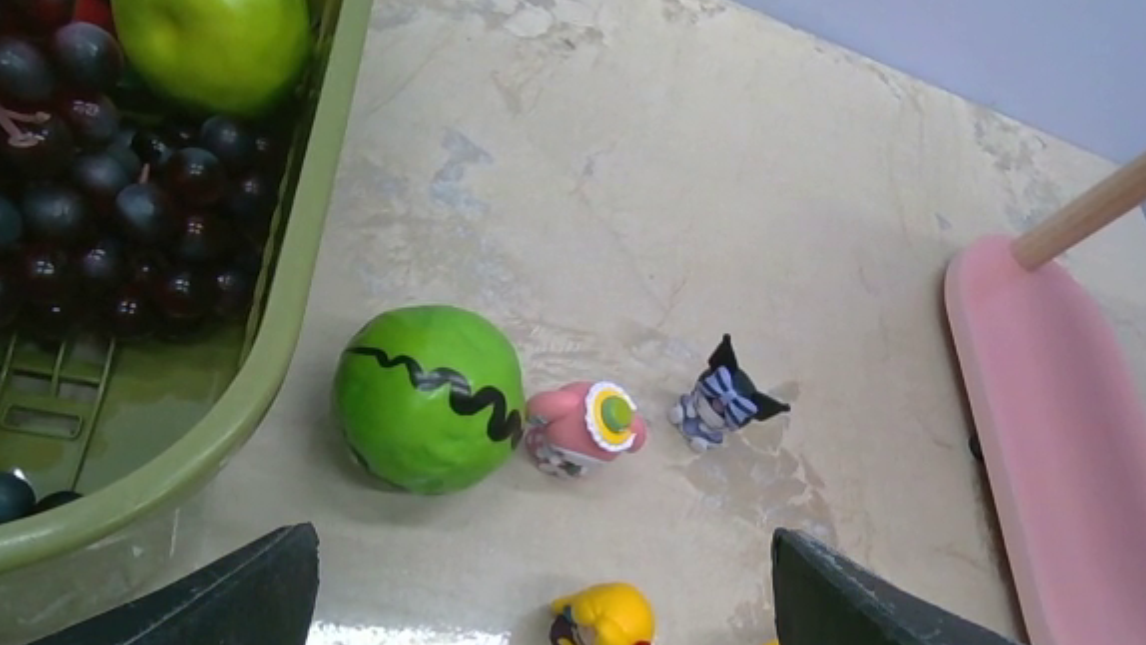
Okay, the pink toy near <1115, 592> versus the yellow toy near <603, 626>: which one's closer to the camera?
The yellow toy is the nearer one.
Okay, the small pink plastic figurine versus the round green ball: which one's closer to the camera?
The round green ball is the nearer one.
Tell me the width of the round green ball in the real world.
That'd be about 7.6 cm.
